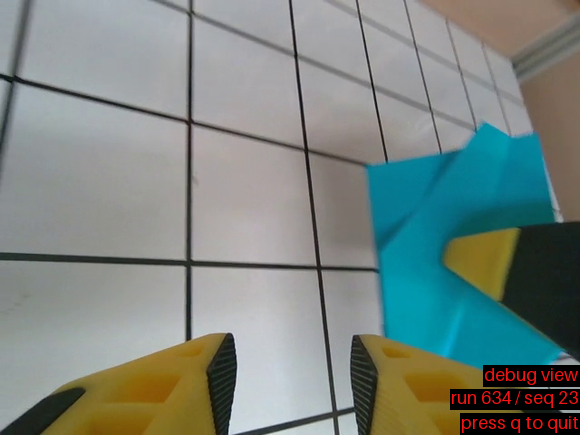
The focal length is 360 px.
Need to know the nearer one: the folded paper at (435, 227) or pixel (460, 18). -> The folded paper at (435, 227)
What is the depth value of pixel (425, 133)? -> Around 41.5 cm
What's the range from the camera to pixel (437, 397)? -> Around 7.2 cm
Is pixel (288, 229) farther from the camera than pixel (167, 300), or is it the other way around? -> Pixel (288, 229)
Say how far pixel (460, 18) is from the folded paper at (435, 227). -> Around 53.7 cm
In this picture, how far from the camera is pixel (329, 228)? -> Around 28.9 cm
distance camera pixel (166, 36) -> Around 26.2 cm
